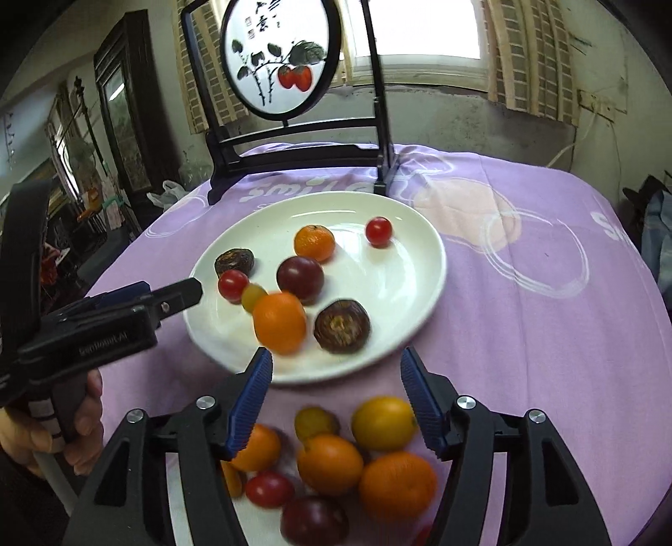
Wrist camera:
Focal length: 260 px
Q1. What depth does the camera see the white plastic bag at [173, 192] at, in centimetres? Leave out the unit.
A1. 97.6

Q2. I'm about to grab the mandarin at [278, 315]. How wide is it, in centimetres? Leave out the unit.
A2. 3.9

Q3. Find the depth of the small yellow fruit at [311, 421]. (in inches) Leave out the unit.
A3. 5.6

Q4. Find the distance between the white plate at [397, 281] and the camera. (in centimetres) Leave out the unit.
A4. 23.4

